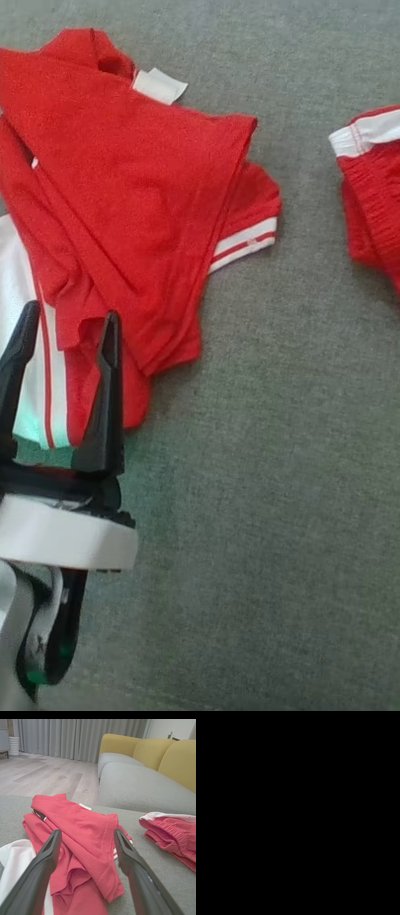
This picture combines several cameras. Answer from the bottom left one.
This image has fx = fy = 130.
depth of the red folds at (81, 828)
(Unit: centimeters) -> 21.0 cm.
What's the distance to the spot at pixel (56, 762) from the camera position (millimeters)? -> Somewhere near 2754 mm.
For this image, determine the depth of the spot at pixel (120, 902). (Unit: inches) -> 5.9 in.
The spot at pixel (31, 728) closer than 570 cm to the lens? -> yes
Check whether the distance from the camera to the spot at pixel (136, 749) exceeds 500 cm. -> no
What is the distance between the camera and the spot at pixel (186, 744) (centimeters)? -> 118.5 cm or so.
